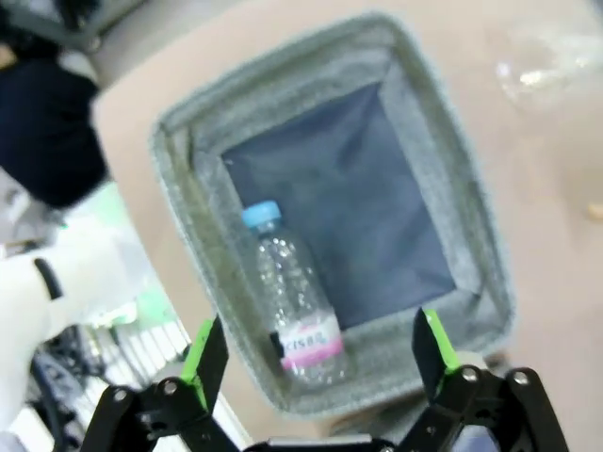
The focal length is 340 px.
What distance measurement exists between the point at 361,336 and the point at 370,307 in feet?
0.101

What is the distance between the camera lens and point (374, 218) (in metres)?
0.310

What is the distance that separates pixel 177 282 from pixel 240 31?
0.274 meters

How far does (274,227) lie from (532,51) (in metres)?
0.324

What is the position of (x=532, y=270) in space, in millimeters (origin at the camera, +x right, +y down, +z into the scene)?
(236, 39, 294)

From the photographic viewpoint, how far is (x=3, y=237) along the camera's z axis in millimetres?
1283

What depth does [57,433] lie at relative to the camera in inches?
11.31

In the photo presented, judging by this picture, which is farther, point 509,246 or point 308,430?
point 308,430

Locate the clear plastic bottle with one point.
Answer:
[293,314]

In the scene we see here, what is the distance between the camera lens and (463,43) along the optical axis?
0.278 metres

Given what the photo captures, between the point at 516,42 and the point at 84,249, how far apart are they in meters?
0.593

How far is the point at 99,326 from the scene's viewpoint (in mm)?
475

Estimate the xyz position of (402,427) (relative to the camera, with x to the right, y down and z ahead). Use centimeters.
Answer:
(9.6, 18.4, 28.0)

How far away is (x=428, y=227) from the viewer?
0.302 m

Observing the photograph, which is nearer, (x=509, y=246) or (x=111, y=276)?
(x=509, y=246)

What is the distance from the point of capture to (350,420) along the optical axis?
34.4 cm

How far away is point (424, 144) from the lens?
0.923ft

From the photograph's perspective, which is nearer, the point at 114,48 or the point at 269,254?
the point at 269,254
